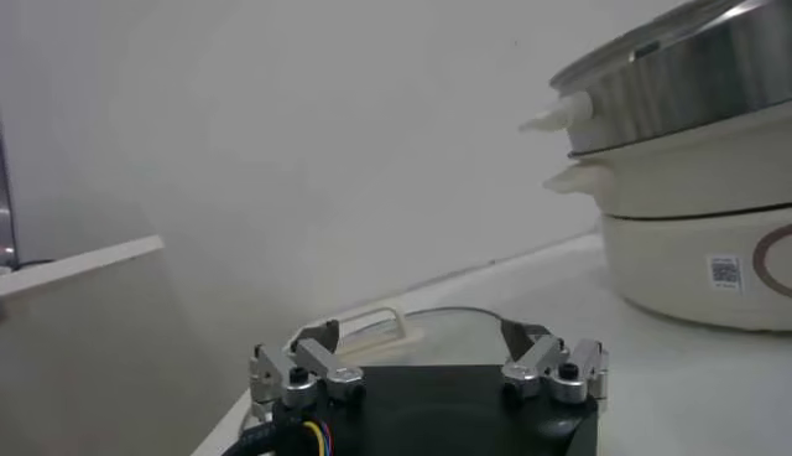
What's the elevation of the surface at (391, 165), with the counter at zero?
about 0.208 m

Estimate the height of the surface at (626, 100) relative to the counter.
about 0.178 m

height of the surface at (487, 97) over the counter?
about 0.259 m

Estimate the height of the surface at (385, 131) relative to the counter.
about 0.264 m

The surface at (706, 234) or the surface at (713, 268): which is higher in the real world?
the surface at (706, 234)

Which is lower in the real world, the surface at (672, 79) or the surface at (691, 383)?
the surface at (691, 383)

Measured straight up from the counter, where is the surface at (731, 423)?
about 0.000 m

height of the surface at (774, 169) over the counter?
about 0.114 m

